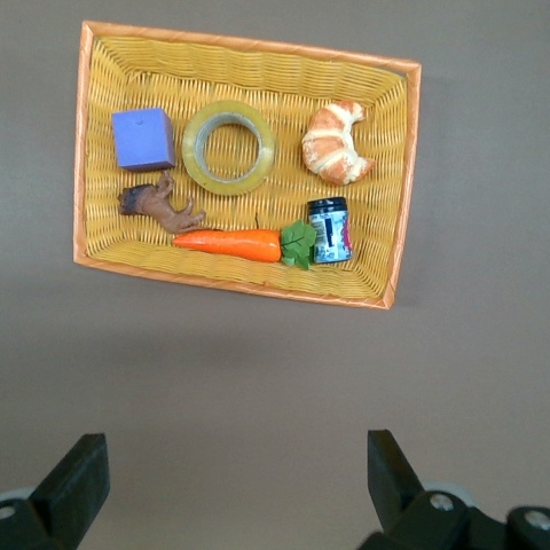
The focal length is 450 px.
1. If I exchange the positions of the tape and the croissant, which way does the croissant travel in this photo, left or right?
left
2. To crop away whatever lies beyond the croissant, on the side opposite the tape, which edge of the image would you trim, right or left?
right
